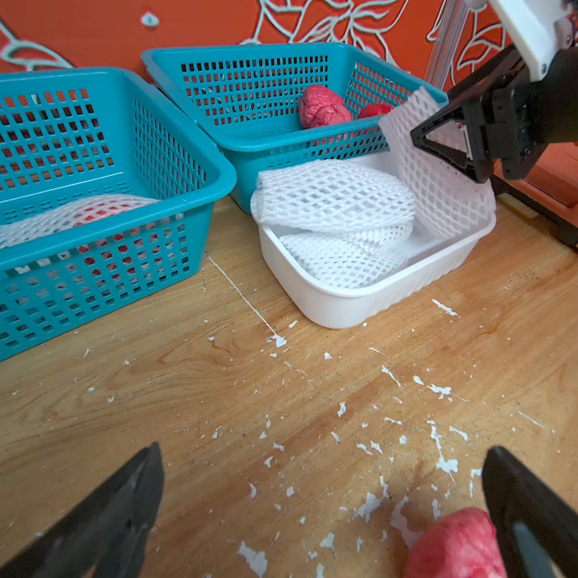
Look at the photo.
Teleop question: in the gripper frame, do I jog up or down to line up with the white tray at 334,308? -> down
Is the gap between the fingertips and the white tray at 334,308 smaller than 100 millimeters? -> nope
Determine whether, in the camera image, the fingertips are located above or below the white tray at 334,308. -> below
